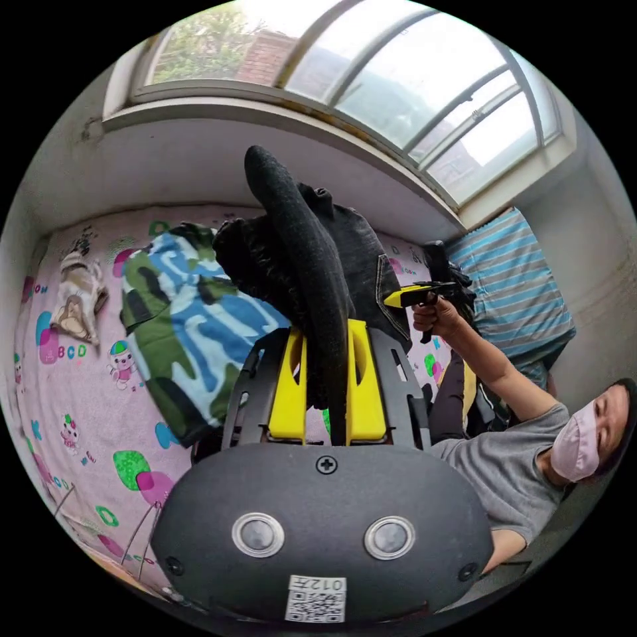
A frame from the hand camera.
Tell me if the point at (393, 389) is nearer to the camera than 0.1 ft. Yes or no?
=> No.
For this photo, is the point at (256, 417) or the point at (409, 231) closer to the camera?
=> point at (256, 417)
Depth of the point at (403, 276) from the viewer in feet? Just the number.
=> 5
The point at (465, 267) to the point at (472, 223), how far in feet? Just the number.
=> 2
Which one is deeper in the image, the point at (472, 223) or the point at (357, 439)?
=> point at (472, 223)
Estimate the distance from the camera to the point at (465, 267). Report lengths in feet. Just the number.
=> 5
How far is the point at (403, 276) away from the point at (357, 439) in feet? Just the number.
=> 5
